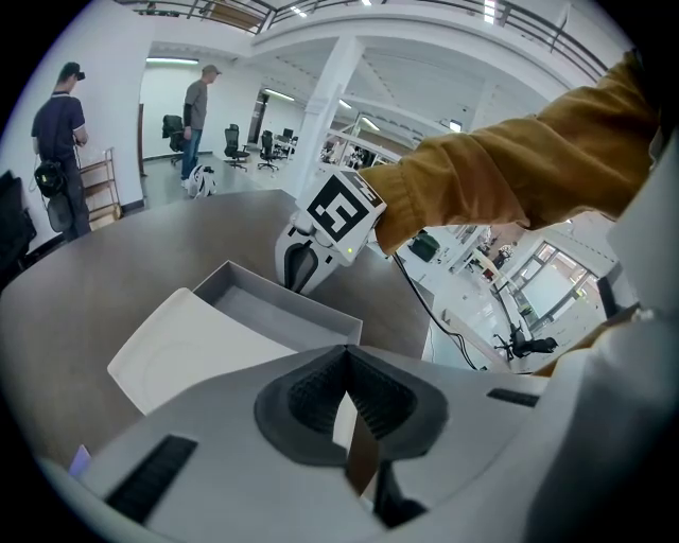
Taking depth into account, what's the distance between the point at <262, 313> and the point at <453, 285>? Tell me briefly. It comes to 399 centimeters.
Taking depth into account, what's the distance between the point at <471, 158> and the point at <319, 135>? Tell me briefly. It comes to 216 centimeters.
Taking depth into account, what's the distance between the point at <475, 299> and the point at <209, 160>? Tell me briefly. It comes to 760 centimeters.
